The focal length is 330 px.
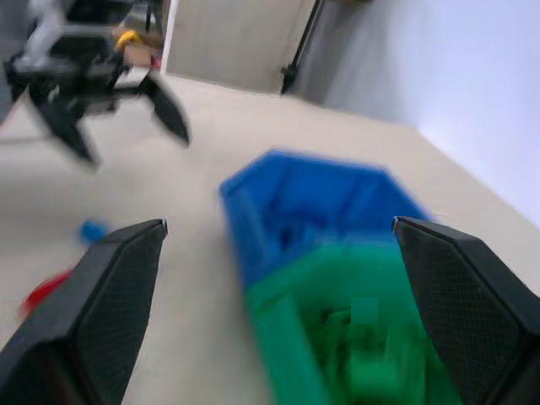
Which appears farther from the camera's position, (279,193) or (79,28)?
(279,193)

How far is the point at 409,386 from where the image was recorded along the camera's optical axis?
20.2 centimetres

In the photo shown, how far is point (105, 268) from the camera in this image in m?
0.065

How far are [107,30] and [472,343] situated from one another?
0.290m

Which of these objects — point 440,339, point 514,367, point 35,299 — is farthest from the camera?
point 35,299

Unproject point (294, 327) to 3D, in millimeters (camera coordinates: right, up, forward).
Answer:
(17, -75, 197)

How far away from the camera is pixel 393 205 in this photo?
12.86 inches

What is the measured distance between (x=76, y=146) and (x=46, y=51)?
7.3 cm

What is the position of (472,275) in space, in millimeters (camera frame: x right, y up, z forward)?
(41, -15, 65)

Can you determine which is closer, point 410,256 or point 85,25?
point 410,256

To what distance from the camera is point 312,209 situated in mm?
349

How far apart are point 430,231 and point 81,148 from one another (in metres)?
0.232

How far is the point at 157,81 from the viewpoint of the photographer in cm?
29.5

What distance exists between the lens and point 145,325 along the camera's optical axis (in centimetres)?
8.4

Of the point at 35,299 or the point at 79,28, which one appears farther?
the point at 79,28

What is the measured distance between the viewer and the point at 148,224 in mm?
94

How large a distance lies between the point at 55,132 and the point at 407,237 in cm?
23.8

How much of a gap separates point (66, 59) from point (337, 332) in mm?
272

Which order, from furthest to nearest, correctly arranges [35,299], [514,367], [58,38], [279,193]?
[279,193] > [58,38] > [35,299] > [514,367]

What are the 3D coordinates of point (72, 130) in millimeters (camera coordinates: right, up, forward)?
(-134, 50, 230)

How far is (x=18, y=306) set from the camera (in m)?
0.200

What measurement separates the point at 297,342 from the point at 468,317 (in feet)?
0.456

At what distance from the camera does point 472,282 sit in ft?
0.215
